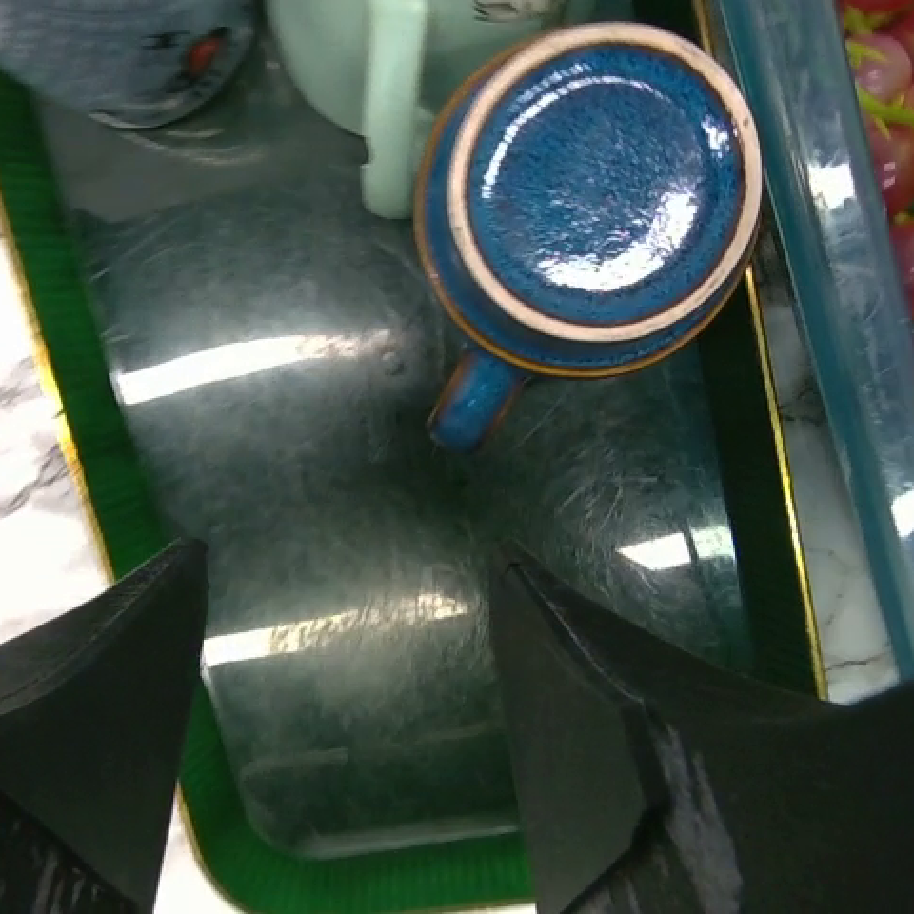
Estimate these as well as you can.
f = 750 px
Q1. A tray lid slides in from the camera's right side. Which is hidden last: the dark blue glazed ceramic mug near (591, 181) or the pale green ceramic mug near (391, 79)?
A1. the pale green ceramic mug

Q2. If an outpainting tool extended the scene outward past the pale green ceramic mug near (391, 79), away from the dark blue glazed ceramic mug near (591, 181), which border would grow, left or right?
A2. left

